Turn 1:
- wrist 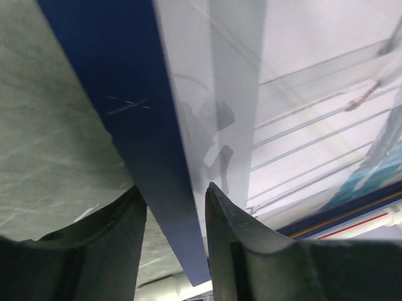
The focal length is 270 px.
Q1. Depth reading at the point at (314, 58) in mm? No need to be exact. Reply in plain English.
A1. 117 mm.

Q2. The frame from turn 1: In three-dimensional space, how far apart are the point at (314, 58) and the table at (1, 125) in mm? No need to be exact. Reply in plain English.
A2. roughly 123 mm

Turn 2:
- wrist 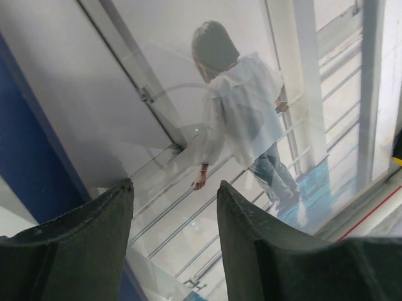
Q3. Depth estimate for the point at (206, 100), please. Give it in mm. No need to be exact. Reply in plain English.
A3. It's 151 mm away.

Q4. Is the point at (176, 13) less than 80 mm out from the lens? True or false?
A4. false

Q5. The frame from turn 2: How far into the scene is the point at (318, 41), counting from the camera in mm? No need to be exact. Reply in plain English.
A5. Roughly 172 mm.

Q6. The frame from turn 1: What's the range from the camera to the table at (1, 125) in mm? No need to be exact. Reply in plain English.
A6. Maybe 88 mm.

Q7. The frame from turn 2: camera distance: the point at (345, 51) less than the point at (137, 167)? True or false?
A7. false

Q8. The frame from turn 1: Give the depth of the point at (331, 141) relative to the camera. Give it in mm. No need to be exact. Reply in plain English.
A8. Estimated at 188 mm.

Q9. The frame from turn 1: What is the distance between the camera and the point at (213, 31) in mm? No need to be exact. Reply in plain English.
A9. That's 89 mm.

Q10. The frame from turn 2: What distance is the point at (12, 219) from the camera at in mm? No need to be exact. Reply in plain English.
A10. The camera is 125 mm from the point at (12, 219).

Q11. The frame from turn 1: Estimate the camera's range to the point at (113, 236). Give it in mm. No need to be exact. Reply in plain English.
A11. About 78 mm from the camera.

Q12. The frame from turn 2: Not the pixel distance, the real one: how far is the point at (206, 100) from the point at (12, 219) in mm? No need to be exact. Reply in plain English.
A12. I'd say 116 mm.

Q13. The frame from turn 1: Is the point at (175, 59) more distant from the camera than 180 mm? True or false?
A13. false

